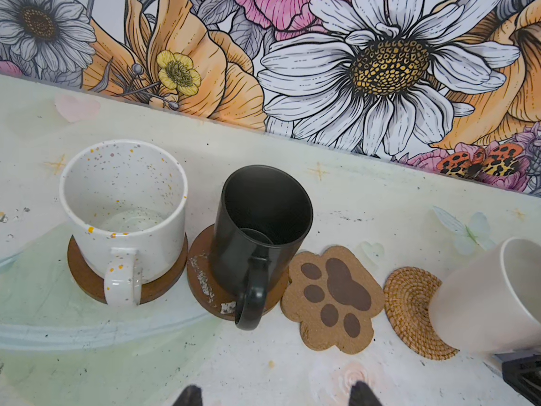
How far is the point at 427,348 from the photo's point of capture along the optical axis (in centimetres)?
33.9

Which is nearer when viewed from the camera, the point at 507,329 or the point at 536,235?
the point at 507,329

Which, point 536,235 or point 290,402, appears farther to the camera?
point 536,235

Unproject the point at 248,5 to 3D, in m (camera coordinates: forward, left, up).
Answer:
(0.391, 0.025, 0.217)

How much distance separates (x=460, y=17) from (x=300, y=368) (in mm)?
426

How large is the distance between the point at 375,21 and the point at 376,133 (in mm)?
166

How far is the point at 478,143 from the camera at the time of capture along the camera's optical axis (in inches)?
21.07

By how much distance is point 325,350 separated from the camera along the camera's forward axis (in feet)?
1.027

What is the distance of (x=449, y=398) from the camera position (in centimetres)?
31.6

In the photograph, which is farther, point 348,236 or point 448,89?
point 448,89

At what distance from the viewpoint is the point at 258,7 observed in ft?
1.284

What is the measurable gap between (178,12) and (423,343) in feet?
1.509

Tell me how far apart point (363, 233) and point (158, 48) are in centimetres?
35.4

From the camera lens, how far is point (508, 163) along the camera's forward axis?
1.878ft

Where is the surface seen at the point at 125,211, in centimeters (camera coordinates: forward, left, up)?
(32.2, 14.5, -0.9)

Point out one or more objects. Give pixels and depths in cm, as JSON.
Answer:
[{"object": "rattan coaster", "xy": [408, 312], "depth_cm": 35.9}, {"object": "cream-white mug", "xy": [505, 303], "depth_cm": 24.7}]

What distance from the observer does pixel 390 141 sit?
535mm

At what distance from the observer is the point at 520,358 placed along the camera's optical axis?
250mm
